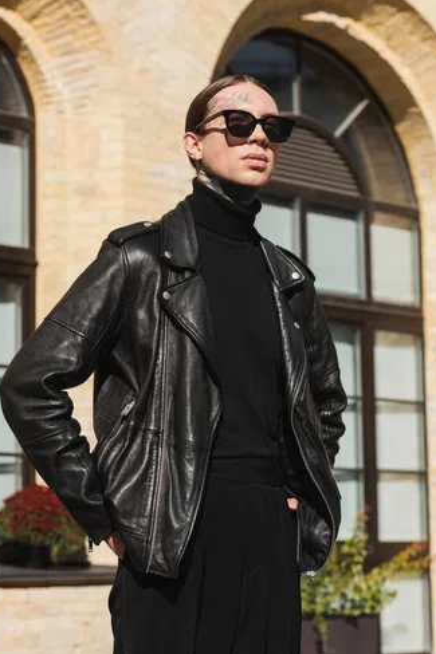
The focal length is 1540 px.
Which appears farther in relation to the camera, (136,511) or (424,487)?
(424,487)

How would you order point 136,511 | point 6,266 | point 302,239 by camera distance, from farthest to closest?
point 302,239 → point 6,266 → point 136,511

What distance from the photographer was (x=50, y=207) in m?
9.74

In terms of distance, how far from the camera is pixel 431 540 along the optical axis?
11.9 m

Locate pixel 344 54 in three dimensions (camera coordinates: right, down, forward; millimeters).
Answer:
(969, -2098, 11886)

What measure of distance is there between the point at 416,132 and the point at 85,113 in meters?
3.40

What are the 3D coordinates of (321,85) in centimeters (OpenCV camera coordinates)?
(78, -184, 1174)

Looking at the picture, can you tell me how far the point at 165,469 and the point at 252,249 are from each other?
0.63m

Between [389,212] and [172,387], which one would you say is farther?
[389,212]

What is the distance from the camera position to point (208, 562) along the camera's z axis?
3296mm

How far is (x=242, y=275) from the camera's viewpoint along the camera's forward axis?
11.7 feet

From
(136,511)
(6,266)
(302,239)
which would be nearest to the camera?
(136,511)

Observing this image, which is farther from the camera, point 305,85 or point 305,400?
point 305,85

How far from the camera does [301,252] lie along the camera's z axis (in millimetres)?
11352

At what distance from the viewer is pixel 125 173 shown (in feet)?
31.1

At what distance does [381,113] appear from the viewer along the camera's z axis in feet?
39.9

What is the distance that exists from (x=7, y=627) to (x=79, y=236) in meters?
2.71

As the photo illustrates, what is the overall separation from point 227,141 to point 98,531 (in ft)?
3.06

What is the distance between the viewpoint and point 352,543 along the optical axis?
34.9 ft

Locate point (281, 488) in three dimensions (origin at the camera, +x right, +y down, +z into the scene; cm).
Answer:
(14, 36, 347)

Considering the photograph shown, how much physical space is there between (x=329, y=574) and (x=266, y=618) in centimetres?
709

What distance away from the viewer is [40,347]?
134 inches

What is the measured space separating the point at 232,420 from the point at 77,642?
516 cm
